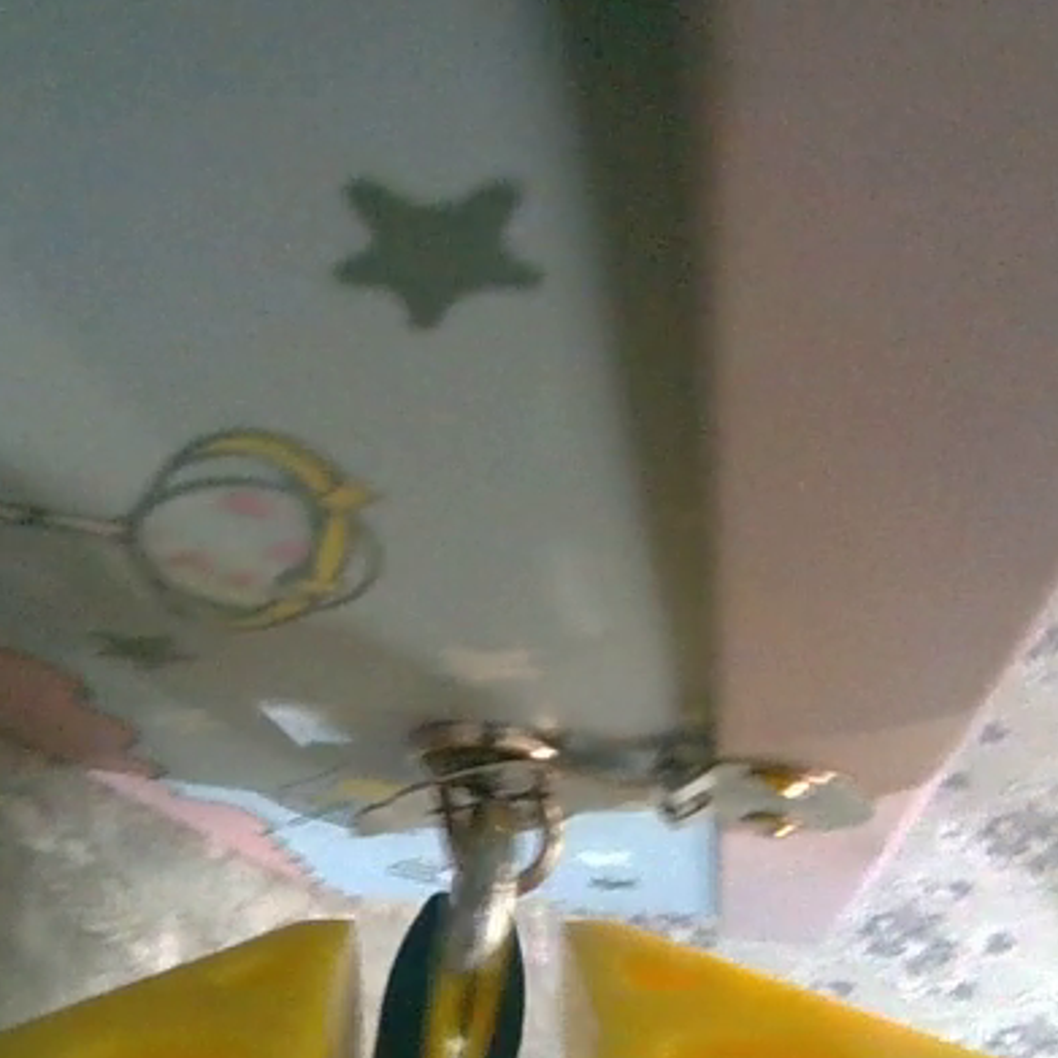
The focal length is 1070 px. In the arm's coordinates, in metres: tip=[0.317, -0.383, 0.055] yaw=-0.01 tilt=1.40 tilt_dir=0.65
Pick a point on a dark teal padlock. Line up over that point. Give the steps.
Dark teal padlock: at (447, 1029)
Spot straight below the gripper: (68, 964)
Error right in the image ~ -0.007 m (measured parallel to the ground, though from here the point appears right of the landing spot)
Error up in the image ~ -0.003 m
Image right, in the arm's axes = (cos(yaw), sin(yaw)) = (cos(-0.01), sin(-0.01)) = (1.000, -0.010)
Image up, in the arm's axes = (-sin(yaw), cos(yaw)) = (0.010, 1.000)
Move = error right * image right + error up * image up = -0.007 * (1.000, -0.010) + (-0.003) * (0.010, 1.000) = (-0.007, -0.003) m
Target = tip + move = (0.317, -0.383) + (-0.007, -0.003) = (0.310, -0.386) m
Distance to move = sqrt((-0.007)**2 + (-0.003)**2) = 0.008 m
Lined up before moving (within 0.02 m)? 0.008 < 0.02, so yes
